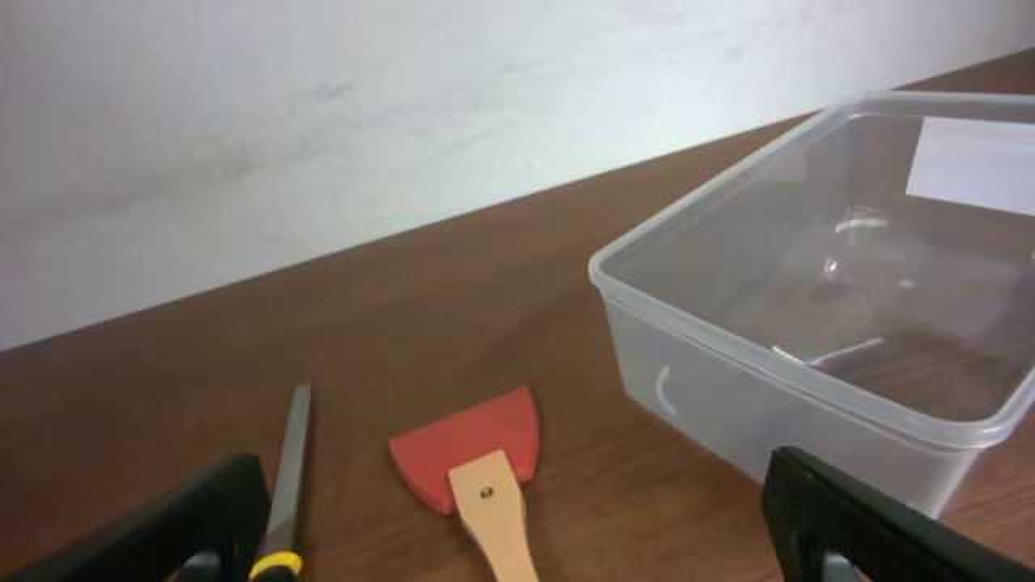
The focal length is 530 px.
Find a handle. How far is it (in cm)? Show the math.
Position in the image: (490, 501)
Edge pixels: (469, 532), (524, 513)
Apparent size = √((524 - 469)² + (532 - 513)²) = 58 px
Real size ≈ 3.0 cm
Depth = focal length · real size / apparent size = 530 · 3.0 / 58 = 27.4 cm
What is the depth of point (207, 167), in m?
0.55
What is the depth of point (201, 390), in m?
0.45
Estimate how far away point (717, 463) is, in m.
0.28
